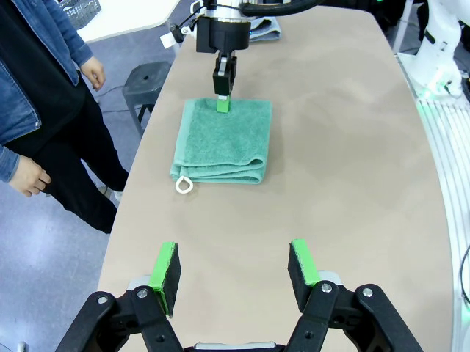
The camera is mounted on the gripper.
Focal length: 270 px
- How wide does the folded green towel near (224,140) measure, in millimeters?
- 169mm
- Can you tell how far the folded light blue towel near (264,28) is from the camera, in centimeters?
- 62.9cm
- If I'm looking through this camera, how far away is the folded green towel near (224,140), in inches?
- 18.8in
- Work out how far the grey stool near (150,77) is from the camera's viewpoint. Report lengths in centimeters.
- 136.9cm
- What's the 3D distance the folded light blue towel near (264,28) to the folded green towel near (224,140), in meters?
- 0.381m
